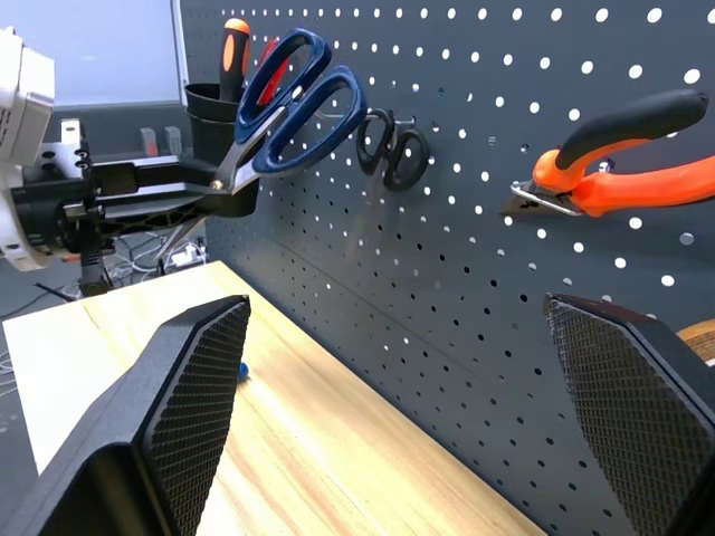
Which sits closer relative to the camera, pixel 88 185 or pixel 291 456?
pixel 88 185

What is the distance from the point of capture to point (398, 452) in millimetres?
397

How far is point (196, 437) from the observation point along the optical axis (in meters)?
0.072

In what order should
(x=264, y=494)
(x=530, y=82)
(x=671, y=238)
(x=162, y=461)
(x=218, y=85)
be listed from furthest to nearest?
(x=218, y=85), (x=264, y=494), (x=530, y=82), (x=671, y=238), (x=162, y=461)

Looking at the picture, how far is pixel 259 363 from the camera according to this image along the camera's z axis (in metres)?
0.495

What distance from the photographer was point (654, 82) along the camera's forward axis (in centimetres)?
20.5

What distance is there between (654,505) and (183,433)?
0.242ft

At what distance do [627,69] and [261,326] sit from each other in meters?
0.455

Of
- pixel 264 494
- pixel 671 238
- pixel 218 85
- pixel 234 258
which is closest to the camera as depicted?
pixel 671 238

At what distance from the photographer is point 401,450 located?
1.307 ft

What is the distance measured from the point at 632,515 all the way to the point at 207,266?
676mm

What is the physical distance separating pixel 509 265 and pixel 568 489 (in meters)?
0.168

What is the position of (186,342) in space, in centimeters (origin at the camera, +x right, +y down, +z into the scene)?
(-2.9, 1.3, 7.5)

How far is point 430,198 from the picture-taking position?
12.88 inches

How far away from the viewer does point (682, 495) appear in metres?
0.062

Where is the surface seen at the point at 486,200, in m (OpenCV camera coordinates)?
(0.088, -0.045, 0.292)

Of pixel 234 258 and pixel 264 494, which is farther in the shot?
pixel 234 258

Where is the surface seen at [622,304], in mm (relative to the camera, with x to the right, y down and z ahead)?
(149, 20, 243)

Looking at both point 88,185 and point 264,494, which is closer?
point 88,185

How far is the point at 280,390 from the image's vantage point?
0.460m

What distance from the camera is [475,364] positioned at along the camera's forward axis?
1.130 feet

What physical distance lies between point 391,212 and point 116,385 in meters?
0.312

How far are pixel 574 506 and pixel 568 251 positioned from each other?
18.9 cm
